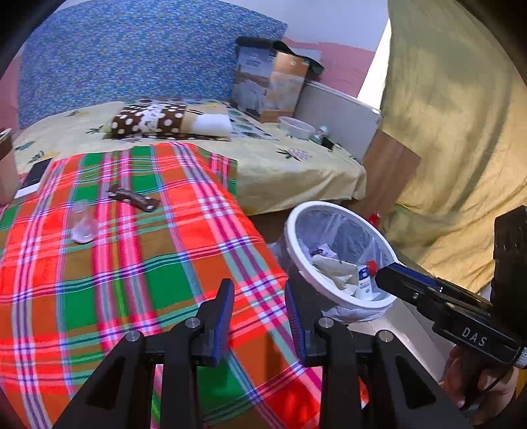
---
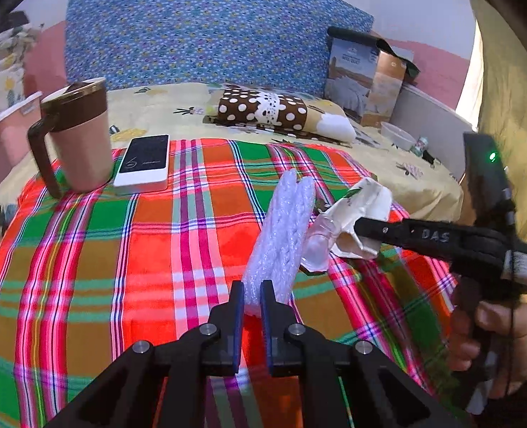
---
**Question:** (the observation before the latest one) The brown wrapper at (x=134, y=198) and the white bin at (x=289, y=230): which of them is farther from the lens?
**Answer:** Of the brown wrapper at (x=134, y=198) and the white bin at (x=289, y=230), the one farther from the camera is the white bin.

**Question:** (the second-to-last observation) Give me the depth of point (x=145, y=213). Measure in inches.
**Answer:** The z-distance from the camera to point (x=145, y=213) is 9.6 inches.

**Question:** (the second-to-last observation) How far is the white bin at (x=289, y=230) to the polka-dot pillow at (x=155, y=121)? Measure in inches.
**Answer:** The distance from the white bin at (x=289, y=230) to the polka-dot pillow at (x=155, y=121) is 24.8 inches.

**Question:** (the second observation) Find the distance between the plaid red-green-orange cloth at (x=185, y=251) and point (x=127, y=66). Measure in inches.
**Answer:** distance from the plaid red-green-orange cloth at (x=185, y=251) to point (x=127, y=66) is roughly 49.4 inches

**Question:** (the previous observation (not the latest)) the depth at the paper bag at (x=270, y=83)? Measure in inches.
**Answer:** From the lens, the paper bag at (x=270, y=83) is about 37.2 inches away.

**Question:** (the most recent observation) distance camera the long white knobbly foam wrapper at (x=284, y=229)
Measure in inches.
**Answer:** From where the picture was taken, the long white knobbly foam wrapper at (x=284, y=229) is about 5.7 inches away.

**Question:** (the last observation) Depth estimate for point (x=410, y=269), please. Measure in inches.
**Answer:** The range from the camera to point (x=410, y=269) is 8.4 inches.

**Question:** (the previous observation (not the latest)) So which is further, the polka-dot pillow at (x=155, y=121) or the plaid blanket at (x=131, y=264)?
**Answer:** Given the polka-dot pillow at (x=155, y=121) and the plaid blanket at (x=131, y=264), the farther one from the lens is the polka-dot pillow.

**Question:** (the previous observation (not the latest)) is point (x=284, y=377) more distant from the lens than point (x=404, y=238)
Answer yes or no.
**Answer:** no

